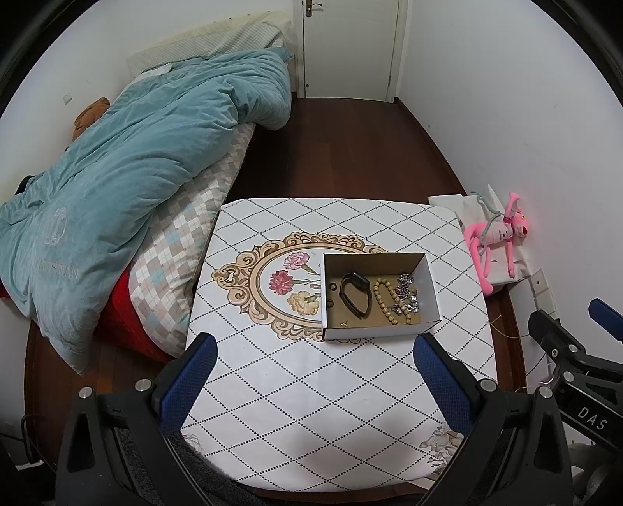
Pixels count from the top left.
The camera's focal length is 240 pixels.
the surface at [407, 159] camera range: 1343 millimetres
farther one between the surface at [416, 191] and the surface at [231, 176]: the surface at [416, 191]
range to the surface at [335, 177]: 1228 millimetres
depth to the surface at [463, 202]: 837 millimetres
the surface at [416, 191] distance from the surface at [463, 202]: 383 millimetres
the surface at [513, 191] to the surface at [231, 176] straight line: 1060 millimetres
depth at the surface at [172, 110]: 477 millimetres
